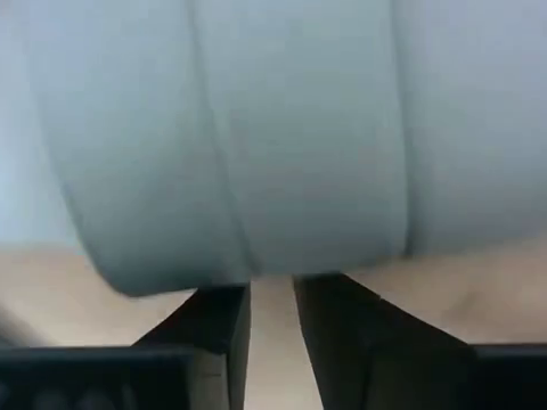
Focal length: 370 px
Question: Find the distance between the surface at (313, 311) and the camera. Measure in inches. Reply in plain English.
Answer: Looking through the camera, the surface at (313, 311) is about 3.6 in away.

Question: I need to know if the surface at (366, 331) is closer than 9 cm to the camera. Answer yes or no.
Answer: Yes

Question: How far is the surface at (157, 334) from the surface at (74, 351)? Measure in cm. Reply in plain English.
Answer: The distance of the surface at (157, 334) from the surface at (74, 351) is about 2.8 cm.

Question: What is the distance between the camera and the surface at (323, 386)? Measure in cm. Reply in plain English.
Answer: The depth of the surface at (323, 386) is 8.6 cm.

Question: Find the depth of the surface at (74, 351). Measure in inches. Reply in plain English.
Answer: In this image, the depth of the surface at (74, 351) is roughly 1.3 in.

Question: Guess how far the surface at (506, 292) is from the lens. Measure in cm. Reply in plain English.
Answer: The distance from the camera to the surface at (506, 292) is 9.6 cm.

